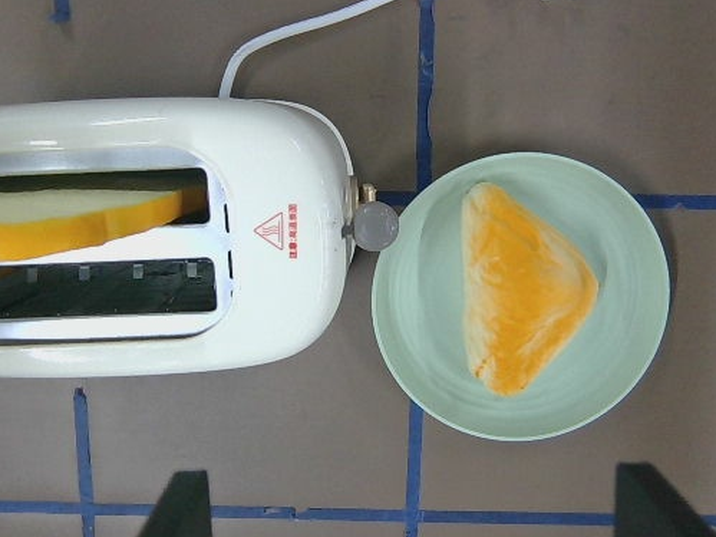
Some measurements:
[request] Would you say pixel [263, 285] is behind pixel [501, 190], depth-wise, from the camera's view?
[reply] no
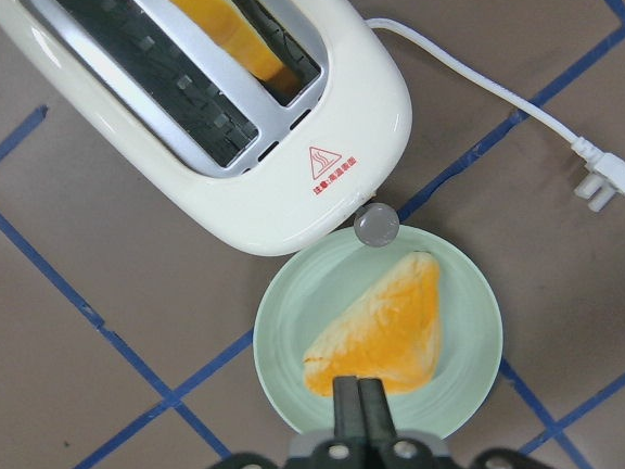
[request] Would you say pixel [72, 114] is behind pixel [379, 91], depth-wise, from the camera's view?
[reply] yes
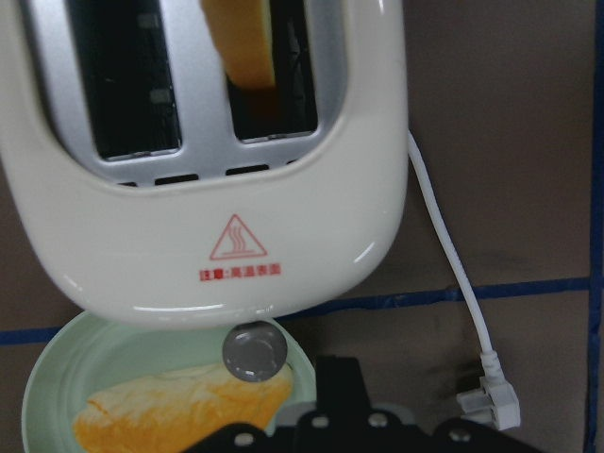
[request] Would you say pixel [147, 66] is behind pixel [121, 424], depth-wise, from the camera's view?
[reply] no
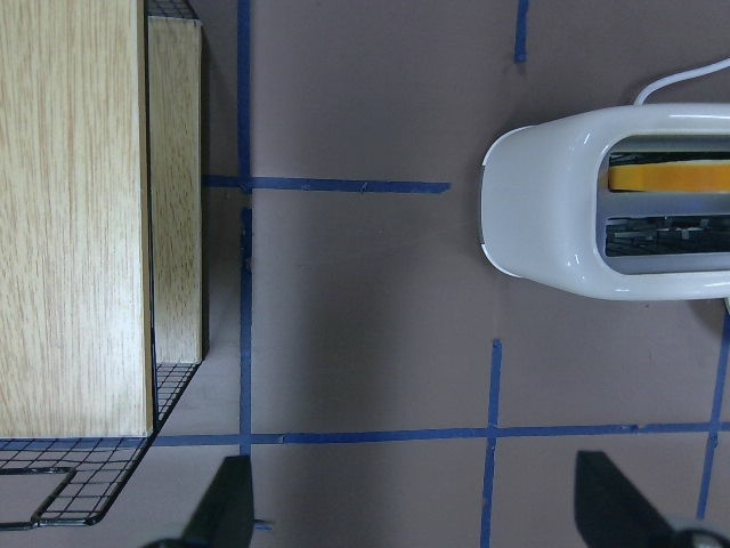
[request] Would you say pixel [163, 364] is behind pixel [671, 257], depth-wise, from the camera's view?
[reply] yes
